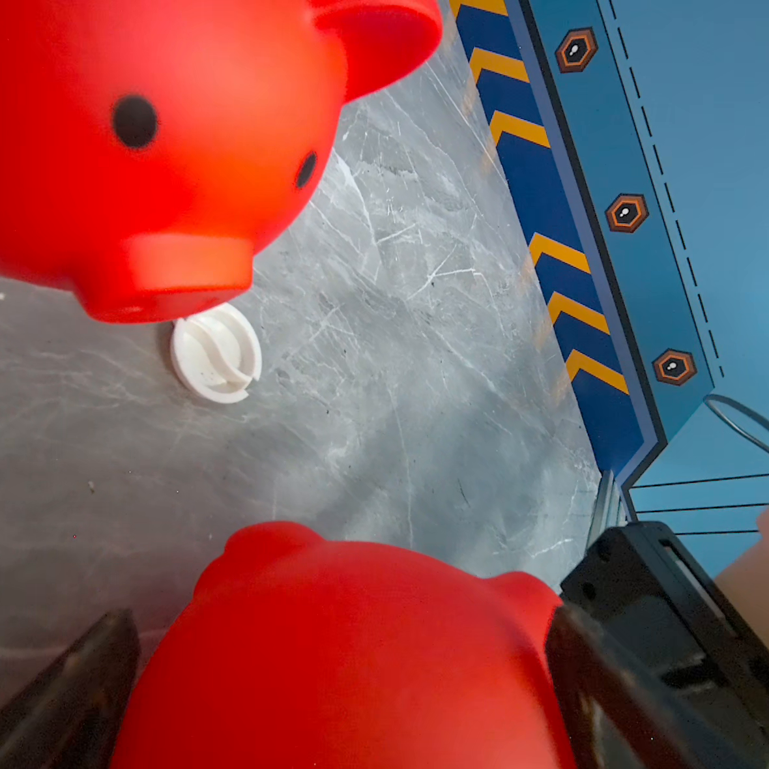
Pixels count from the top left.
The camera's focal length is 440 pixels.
1. Depth reading at the red piggy bank at [343, 661]?
about 7.4 centimeters
